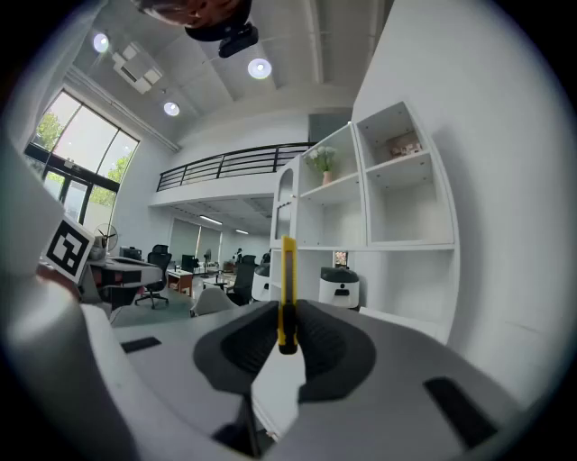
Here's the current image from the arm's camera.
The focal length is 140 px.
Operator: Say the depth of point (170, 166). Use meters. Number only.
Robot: 3.444
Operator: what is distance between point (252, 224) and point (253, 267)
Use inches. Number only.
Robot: 136.6
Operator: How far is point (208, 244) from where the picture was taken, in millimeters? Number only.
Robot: 5427
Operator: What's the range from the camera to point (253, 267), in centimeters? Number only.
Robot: 212.0
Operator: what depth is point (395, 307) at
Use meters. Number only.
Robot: 0.779
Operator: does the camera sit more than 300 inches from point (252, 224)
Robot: no
